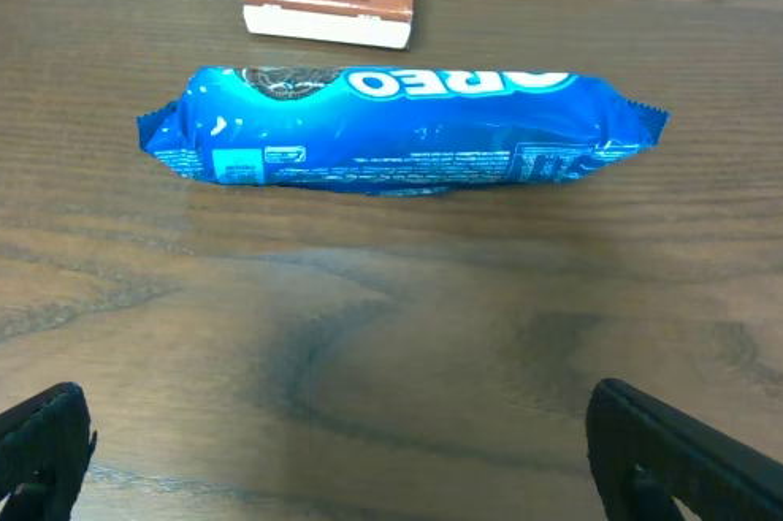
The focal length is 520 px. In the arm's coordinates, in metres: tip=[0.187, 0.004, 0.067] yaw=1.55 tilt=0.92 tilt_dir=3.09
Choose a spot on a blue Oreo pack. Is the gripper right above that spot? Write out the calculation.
Blue Oreo pack: at (389, 132)
Where the gripper would land: (318, 458)
Error right in the picture ~ 0.021 m
Error up in the picture ~ 0.098 m
Picture right, in the arm's axes = (cos(yaw), sin(yaw)) = (cos(1.55), sin(1.55)) = (0.021, 1.000)
Picture up, in the arm's axes = (-sin(yaw), cos(yaw)) = (-1.000, 0.021)
Move = error right * picture right + error up * picture up = 0.021 * (0.021, 1.000) + 0.098 * (-1.000, 0.021) = (-0.098, 0.023) m
Goal = tip + move = (0.187, 0.004) + (-0.098, 0.023) = (0.089, 0.027) m
Distance to move = sqrt((-0.098)**2 + 0.023**2) = 0.101 m
Lined up (within 0.02 m)? 0.101 >= 0.02, so no
